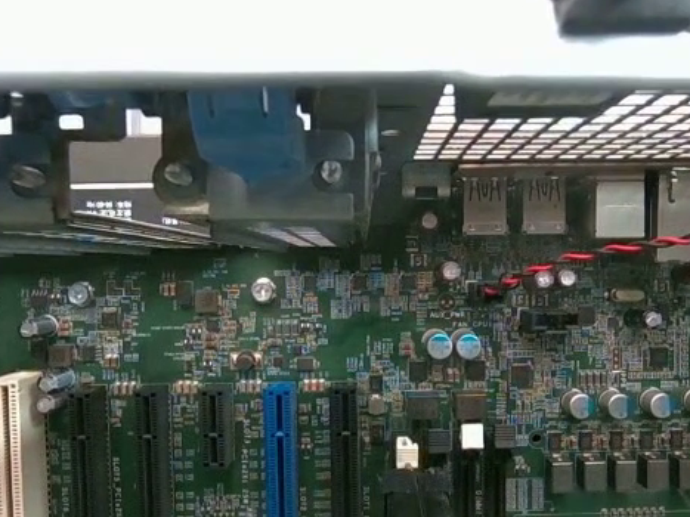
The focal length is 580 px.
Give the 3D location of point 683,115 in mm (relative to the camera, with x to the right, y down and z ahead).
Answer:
(62, -26, 103)

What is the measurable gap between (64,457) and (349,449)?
9.3 cm

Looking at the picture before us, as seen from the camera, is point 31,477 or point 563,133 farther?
point 31,477

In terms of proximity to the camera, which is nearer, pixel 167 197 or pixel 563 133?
pixel 167 197

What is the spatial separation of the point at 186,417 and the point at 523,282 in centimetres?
11.7

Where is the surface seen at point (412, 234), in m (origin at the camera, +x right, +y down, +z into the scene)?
(0.022, -0.008, 0.186)

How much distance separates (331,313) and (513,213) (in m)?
0.07

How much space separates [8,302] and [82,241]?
0.09 metres

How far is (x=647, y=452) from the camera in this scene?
18.2 centimetres

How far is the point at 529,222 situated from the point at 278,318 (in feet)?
0.28

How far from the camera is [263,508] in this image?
18.7 centimetres

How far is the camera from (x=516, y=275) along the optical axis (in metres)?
0.18

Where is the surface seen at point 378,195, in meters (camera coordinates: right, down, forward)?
(0.010, -0.018, 0.169)

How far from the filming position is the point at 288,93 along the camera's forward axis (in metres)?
0.07

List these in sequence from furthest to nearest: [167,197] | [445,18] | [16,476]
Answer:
[16,476], [167,197], [445,18]

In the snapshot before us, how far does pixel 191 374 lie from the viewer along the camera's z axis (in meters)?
0.19

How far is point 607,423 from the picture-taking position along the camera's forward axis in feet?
0.60

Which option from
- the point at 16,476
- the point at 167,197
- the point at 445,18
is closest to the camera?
the point at 445,18

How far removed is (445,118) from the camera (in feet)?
0.36

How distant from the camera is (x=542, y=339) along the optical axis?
0.18m

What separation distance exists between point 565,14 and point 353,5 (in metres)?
0.01

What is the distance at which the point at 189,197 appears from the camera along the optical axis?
0.08m

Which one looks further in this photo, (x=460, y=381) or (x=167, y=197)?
(x=460, y=381)
